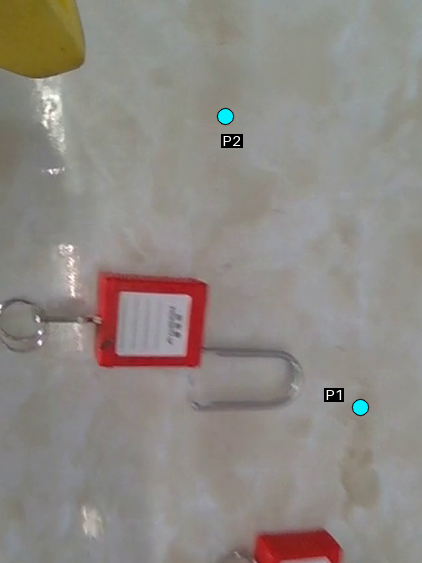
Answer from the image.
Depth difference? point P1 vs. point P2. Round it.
about 4 cm
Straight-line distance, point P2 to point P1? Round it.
about 17 cm
